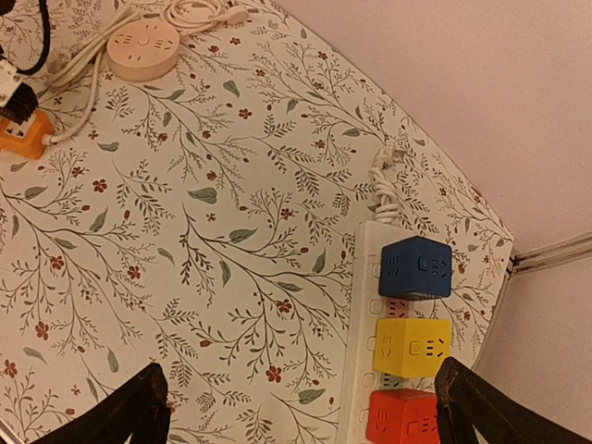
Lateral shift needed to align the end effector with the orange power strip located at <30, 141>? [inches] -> 10.8 in to the left
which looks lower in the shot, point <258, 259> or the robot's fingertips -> the robot's fingertips
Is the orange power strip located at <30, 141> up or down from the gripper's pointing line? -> up
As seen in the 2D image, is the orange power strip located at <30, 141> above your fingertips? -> yes
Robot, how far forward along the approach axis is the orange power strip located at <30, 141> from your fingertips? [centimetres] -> 18.7 cm
